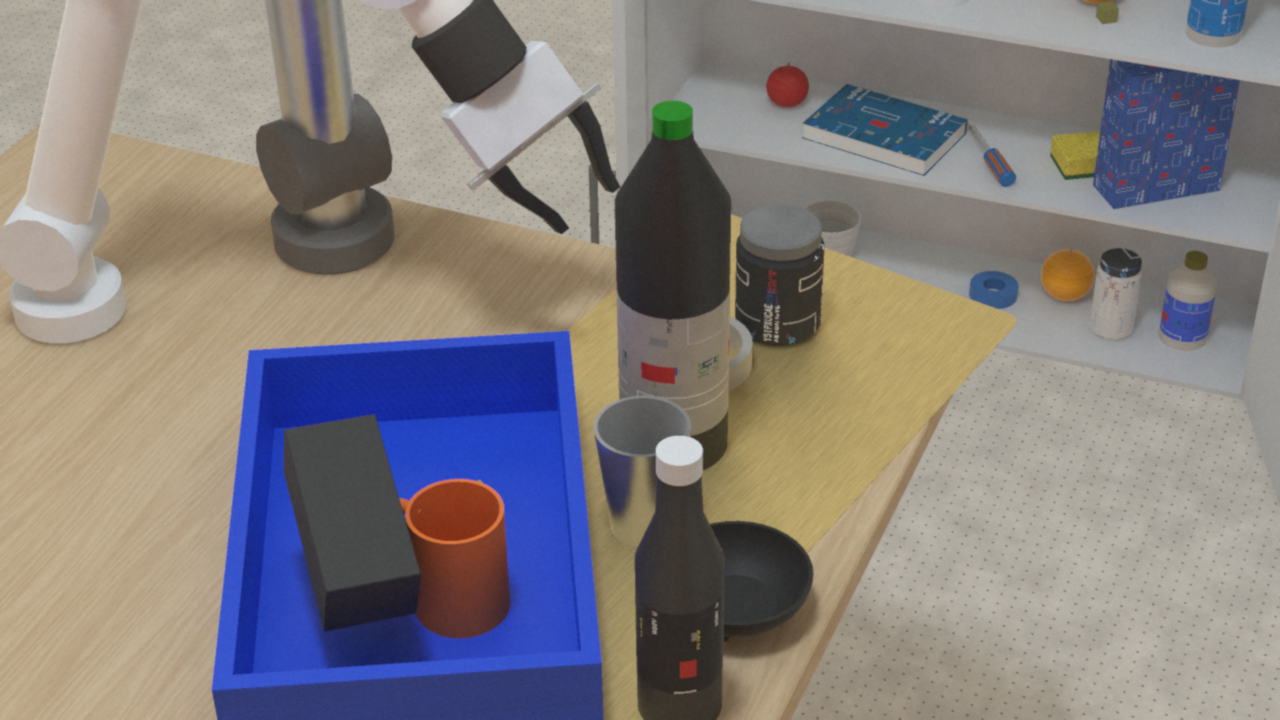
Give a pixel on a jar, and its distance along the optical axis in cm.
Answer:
(779, 274), 175.9 cm

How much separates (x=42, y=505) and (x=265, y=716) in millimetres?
356

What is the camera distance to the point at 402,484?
5.463 ft

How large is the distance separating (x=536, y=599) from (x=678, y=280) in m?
0.26

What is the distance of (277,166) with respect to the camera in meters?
1.87

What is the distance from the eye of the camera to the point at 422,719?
4.663 ft

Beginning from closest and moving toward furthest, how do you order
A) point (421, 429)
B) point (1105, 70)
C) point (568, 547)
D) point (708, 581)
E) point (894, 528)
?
point (708, 581) < point (568, 547) < point (421, 429) < point (894, 528) < point (1105, 70)

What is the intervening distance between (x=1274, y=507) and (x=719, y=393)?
1.28 meters

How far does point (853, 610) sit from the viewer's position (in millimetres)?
2534

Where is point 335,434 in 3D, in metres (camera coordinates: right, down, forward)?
(-0.218, 0.053, 1.496)

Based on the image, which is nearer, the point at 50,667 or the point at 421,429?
the point at 50,667

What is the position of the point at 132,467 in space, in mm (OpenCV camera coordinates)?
(-411, 87, 1693)

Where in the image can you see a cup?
(634,472)

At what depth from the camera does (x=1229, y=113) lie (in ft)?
8.99

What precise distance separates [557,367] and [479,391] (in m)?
0.09

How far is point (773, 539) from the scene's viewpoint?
1570 millimetres

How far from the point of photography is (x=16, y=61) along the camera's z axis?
366.2 cm

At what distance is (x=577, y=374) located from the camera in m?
1.78

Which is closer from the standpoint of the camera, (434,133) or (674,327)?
(674,327)
